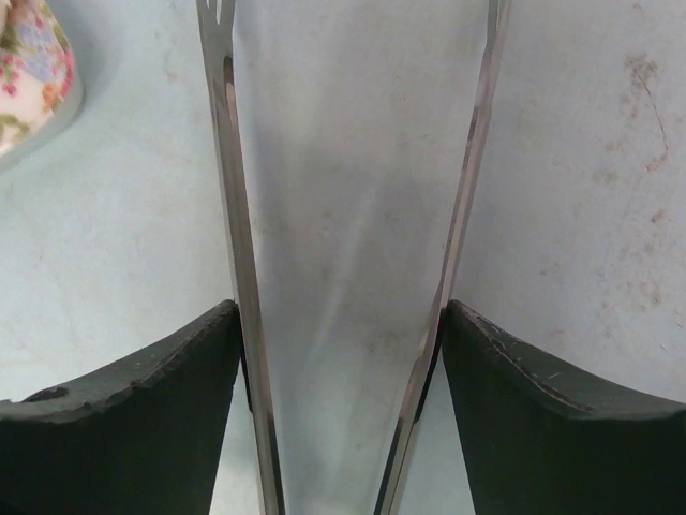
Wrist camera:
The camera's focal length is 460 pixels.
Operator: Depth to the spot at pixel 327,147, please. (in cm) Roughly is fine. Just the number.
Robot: 16
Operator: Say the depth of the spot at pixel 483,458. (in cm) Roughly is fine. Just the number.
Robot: 11
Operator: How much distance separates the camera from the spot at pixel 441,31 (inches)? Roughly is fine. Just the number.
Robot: 7
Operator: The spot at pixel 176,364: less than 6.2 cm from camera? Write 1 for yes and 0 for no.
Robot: 0
